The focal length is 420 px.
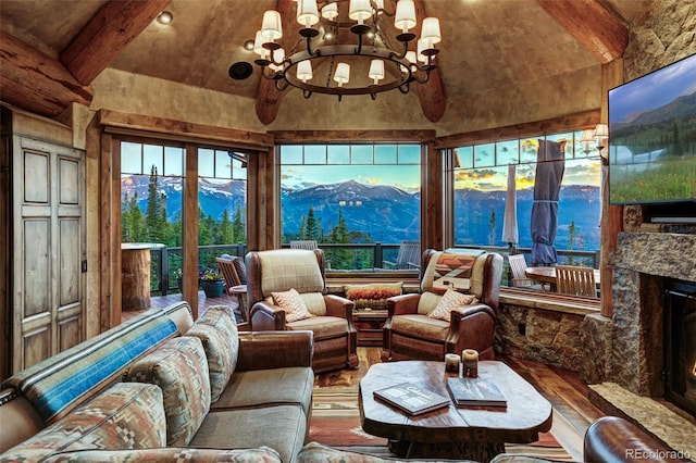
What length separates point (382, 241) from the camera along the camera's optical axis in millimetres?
6020

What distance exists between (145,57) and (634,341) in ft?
16.2

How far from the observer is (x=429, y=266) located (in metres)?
4.54

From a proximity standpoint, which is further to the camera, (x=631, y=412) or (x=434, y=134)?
(x=434, y=134)

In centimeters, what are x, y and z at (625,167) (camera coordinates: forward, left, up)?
(294, -197, 45)

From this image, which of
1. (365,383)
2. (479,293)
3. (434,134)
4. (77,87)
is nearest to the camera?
(365,383)

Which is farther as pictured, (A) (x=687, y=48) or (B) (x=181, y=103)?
(B) (x=181, y=103)

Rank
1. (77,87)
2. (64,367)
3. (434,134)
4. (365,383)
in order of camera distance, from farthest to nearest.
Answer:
(434,134)
(77,87)
(365,383)
(64,367)

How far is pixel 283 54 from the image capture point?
333 cm

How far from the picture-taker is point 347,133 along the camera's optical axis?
204 inches

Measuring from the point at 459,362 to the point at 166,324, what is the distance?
5.92 ft

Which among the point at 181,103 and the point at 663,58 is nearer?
the point at 663,58

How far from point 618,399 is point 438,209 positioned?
2798 millimetres

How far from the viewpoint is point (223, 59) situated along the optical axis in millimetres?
4523

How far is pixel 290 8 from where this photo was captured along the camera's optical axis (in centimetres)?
416

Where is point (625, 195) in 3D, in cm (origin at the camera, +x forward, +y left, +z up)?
(294, -197, 26)

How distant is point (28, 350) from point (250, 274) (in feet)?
5.90

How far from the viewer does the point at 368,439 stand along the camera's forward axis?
2.66m

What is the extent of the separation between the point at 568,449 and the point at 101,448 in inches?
101

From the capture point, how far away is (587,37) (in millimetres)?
3289

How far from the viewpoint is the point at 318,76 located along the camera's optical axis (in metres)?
5.20

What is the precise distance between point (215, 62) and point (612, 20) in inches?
146

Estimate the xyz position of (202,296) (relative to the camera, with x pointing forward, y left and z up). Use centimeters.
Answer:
(489, 171, -76)
